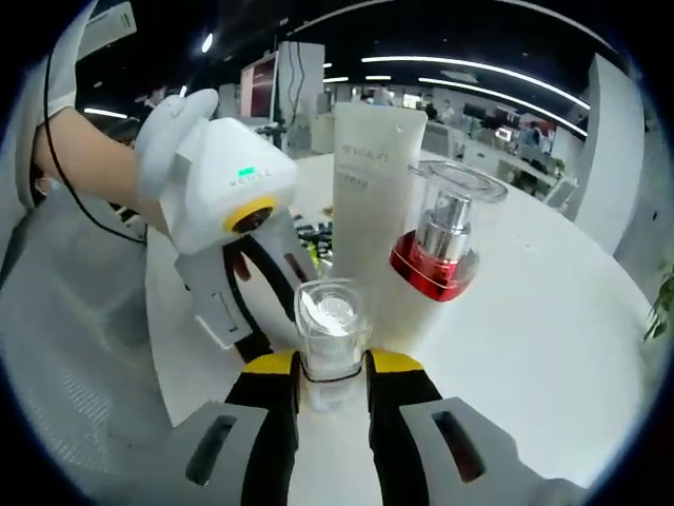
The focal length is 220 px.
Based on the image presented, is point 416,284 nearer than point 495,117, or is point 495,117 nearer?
point 416,284

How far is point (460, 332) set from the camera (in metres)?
0.199

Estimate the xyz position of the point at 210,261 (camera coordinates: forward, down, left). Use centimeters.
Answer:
(12.4, 0.5, 7.6)

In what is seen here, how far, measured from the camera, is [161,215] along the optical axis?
0.086 meters

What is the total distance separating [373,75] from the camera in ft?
12.124

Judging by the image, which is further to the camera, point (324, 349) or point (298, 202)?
point (298, 202)

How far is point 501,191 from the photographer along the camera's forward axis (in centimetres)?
6.3

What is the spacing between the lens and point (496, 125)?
9.544ft

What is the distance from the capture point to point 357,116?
0.340 feet

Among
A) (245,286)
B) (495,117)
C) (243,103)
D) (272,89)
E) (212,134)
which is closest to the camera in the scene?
(212,134)

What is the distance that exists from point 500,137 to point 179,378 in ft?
14.713

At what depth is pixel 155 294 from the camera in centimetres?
22.6

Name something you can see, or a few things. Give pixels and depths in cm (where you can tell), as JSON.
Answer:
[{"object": "red-collared bottle", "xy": [437, 248], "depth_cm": 8.4}, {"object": "white tabletop", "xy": [527, 348]}]

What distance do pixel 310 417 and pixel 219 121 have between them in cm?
19.8

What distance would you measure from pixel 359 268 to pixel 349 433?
0.417 feet

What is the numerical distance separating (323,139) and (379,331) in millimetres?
3750

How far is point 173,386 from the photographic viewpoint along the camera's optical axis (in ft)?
0.460

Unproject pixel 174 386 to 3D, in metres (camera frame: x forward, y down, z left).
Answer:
(0.141, 0.122, 0.147)
